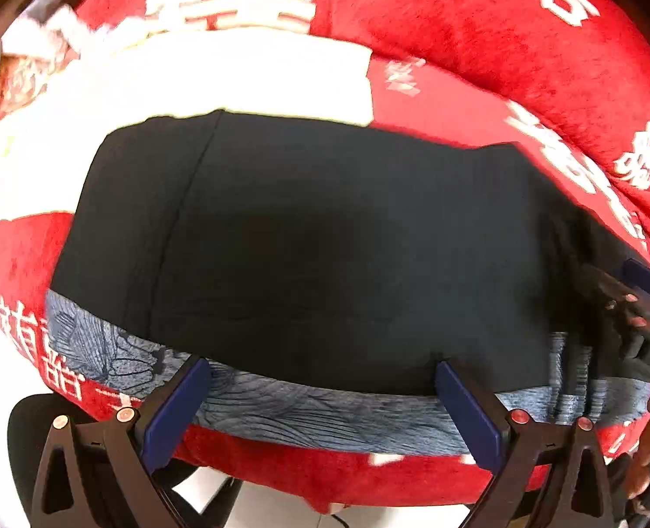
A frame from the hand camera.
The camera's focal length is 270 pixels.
what depth is the pants at pixel <319, 244> at
I need it in m. Answer in JSON.
=> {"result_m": 0.12}
Please report the distance between the lens and the spot at pixel <425, 323>. I need it in m. Answer in JSON.
=> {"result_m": 0.11}
From the camera, how far is the spot at pixel <301, 234>? I need it in m. Answer in JSON.
=> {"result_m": 0.12}
How far off is the spot at pixel <162, 89> from whoever took this picture? I need it in m. Answer in JSON.
=> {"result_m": 0.21}
